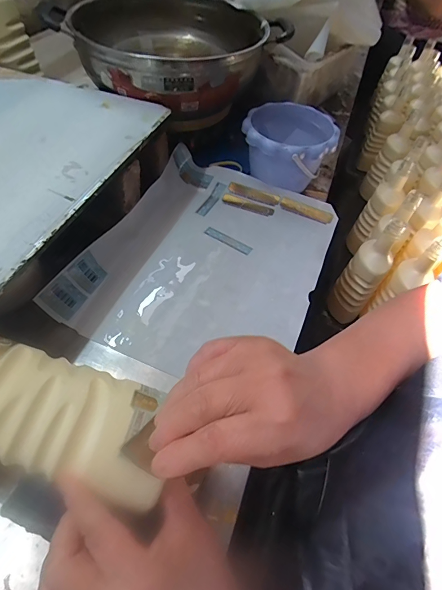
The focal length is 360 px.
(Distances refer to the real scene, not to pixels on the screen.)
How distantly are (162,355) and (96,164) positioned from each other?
0.835 feet

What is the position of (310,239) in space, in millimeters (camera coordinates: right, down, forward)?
(146, -91, 590)

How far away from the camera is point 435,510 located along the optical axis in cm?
20.9

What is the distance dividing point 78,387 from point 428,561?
245mm

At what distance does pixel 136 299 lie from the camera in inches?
19.74

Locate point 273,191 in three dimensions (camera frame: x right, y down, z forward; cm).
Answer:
(9.3, -18.2, 63.4)

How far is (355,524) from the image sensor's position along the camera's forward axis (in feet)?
0.782

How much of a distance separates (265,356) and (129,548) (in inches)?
5.71

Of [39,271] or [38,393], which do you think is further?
[39,271]

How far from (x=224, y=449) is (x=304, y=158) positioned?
0.479 meters

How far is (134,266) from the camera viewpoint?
1.772 feet

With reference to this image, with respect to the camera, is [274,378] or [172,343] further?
[172,343]

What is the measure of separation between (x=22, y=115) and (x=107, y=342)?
349 mm

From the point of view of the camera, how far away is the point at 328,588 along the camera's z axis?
234mm

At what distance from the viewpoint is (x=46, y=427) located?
0.804 ft

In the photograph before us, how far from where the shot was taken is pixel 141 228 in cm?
55.5

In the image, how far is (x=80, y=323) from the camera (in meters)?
0.473

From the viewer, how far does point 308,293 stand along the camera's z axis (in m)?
0.519

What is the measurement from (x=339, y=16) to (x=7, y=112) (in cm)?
61.3

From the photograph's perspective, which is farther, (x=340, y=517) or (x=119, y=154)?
(x=119, y=154)

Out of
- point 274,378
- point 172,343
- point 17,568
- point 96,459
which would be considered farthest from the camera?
point 172,343

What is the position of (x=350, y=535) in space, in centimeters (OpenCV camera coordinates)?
(8.5, 15.8, 23.7)

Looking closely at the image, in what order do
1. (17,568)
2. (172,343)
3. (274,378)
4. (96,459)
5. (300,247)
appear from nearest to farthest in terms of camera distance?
1. (274,378)
2. (96,459)
3. (17,568)
4. (172,343)
5. (300,247)
